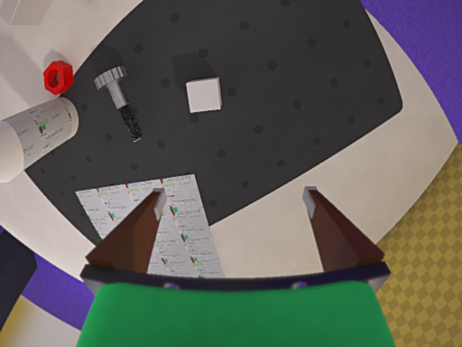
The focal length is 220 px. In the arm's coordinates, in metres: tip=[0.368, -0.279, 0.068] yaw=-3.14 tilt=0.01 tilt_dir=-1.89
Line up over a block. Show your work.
Block: at (204, 95)
Going straight down, the gripper lands at: (233, 119)
Offset right in the image ≈ -0.028 m
Offset up in the image ≈ 0.033 m
Image right, in the arm's axes = (cos(yaw), sin(yaw)) = (cos(-3.14), sin(-3.14)) = (-1.000, -0.002)
Image up, in the arm's axes = (-sin(yaw), cos(yaw)) = (0.002, -1.000)
Move = offset right × image right + offset up × image up = -0.028 × (-1.000, -0.002) + 0.033 × (0.002, -1.000) = (0.028, -0.033) m
Goal = tip + move = (0.368, -0.279) + (0.028, -0.033) = (0.396, -0.312) m
Length of the move = √(0.028² + (-0.033)²) = 0.043 m
Lined up before moving (within 0.02 m)? 0.043 ≥ 0.02, so no
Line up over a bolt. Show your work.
Bolt: at (120, 98)
Going straight down, the gripper lands at: (233, 119)
Offset right in the image ≈ -0.121 m
Offset up in the image ≈ 0.037 m
Image right, in the arm's axes = (cos(yaw), sin(yaw)) = (cos(-3.14), sin(-3.14)) = (-1.000, -0.002)
Image up, in the arm's axes = (-sin(yaw), cos(yaw)) = (0.002, -1.000)
Move = offset right × image right + offset up × image up = -0.121 × (-1.000, -0.002) + 0.037 × (0.002, -1.000) = (0.121, -0.037) m
Goal = tip + move = (0.368, -0.279) + (0.121, -0.037) = (0.489, -0.316) m
Length of the move = √(0.121² + (-0.037)²) = 0.127 m
Lined up before moving (within 0.02 m)? 0.127 ≥ 0.02, so no
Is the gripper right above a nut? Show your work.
Nut: at (52, 77)
Going straight down, the gripper lands at: (233, 119)
Offset right in the image ≈ -0.235 m
Offset up in the image ≈ 0.082 m
Image right, in the arm's axes = (cos(yaw), sin(yaw)) = (cos(-3.14), sin(-3.14)) = (-1.000, -0.002)
Image up, in the arm's axes = (-sin(yaw), cos(yaw)) = (0.002, -1.000)
Move = offset right × image right + offset up × image up = -0.235 × (-1.000, -0.002) + 0.082 × (0.002, -1.000) = (0.235, -0.082) m
Goal = tip + move = (0.368, -0.279) + (0.235, -0.082) = (0.603, -0.361) m
Length of the move = √(0.235² + (-0.082)²) = 0.249 m
Lined up (within 0.02 m)? 0.249 ≥ 0.02, so no
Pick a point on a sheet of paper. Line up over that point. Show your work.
Sheet of paper: at (177, 227)
Going straight down, the gripper lands at: (233, 119)
Offset right in the image ≈ -0.088 m
Offset up in the image ≈ -0.162 m
Image right, in the arm's axes = (cos(yaw), sin(yaw)) = (cos(-3.14), sin(-3.14)) = (-1.000, -0.002)
Image up, in the arm's axes = (-sin(yaw), cos(yaw)) = (0.002, -1.000)
Move = offset right × image right + offset up × image up = -0.088 × (-1.000, -0.002) + (-0.162) × (0.002, -1.000) = (0.088, 0.162) m
Goal = tip + move = (0.368, -0.279) + (0.088, 0.162) = (0.456, -0.117) m
Length of the move = √(0.088² + 0.162²) = 0.184 m
Lined up before moving (within 0.02 m)? 0.184 ≥ 0.02, so no
